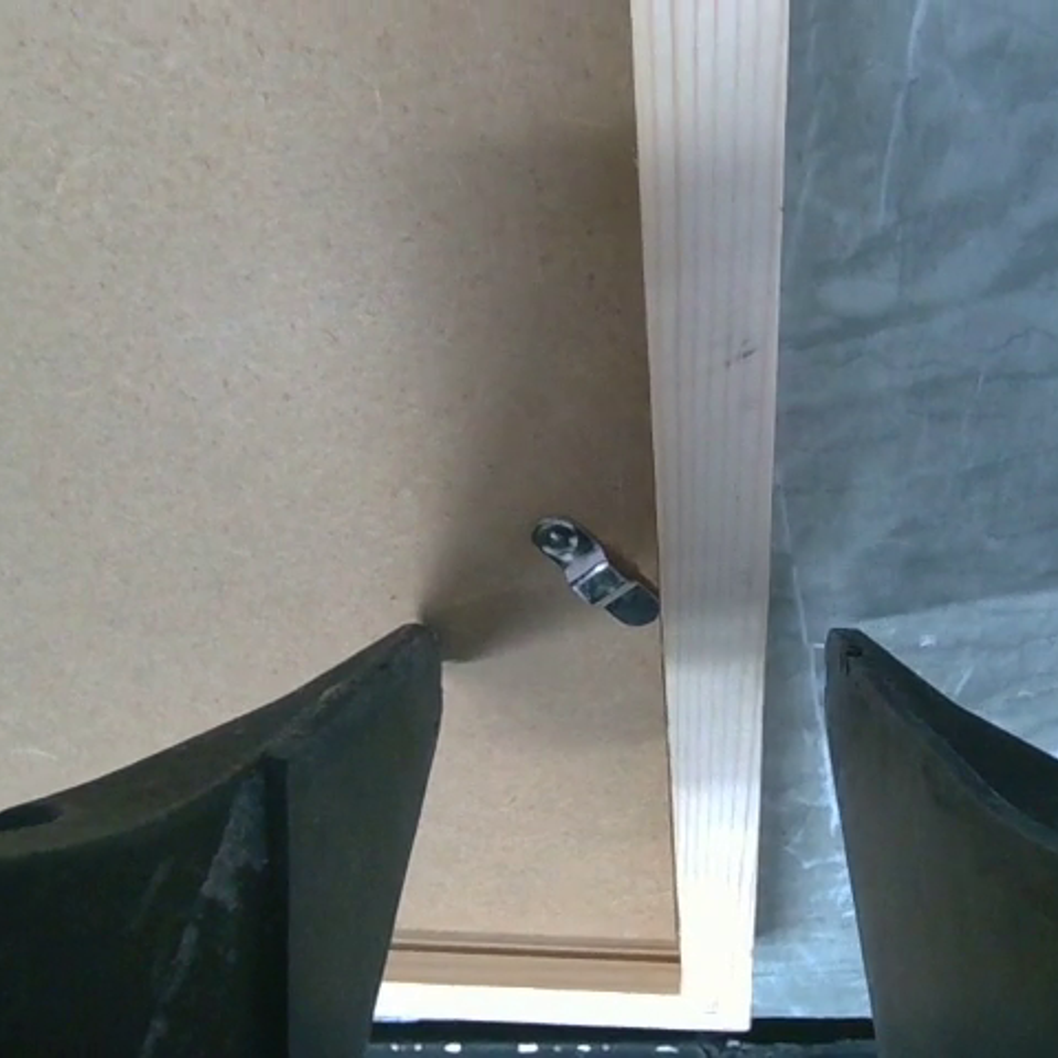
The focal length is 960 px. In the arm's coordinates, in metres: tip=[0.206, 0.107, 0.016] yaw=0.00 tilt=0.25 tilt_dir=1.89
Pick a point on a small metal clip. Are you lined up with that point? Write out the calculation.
Small metal clip: pixel (605, 583)
Where the gripper would land: (633, 615)
Offset right in the image ≈ -0.004 m
Offset up in the image ≈ 0.007 m
Image right, in the arm's axes = (cos(yaw), sin(yaw)) = (cos(0.00), sin(0.00)) = (1.000, 0.000)
Image up, in the arm's axes = (-sin(yaw), cos(yaw)) = (0.000, 1.000)
Move = offset right * image right + offset up * image up = -0.004 * (1.000, 0.000) + 0.007 * (0.000, 1.000) = (-0.004, 0.007) m
Target = tip + move = (0.206, 0.107) + (-0.004, 0.007) = (0.202, 0.114) m
Length of the move = sqrt((-0.004)^2 + 0.007^2) = 0.008 m
Lined up (within 0.02 m)? 0.008 < 0.02, so yes
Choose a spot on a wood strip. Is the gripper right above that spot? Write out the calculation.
Wood strip: pixel (708, 45)
Where the gripper would land: (633, 615)
Offset right in the image ≈ 0.011 m
Offset up in the image ≈ 0.085 m
Image right, in the arm's axes = (cos(yaw), sin(yaw)) = (cos(0.00), sin(0.00)) = (1.000, 0.000)
Image up, in the arm's axes = (-sin(yaw), cos(yaw)) = (0.000, 1.000)
Move = offset right * image right + offset up * image up = 0.011 * (1.000, 0.000) + 0.085 * (0.000, 1.000) = (0.011, 0.085) m
Target = tip + move = (0.206, 0.107) + (0.011, 0.085) = (0.217, 0.192) m
Length of the move = sqrt(0.011^2 + 0.085^2) = 0.086 m
Lined up (within 0.02 m)? 0.086 >= 0.02, so no
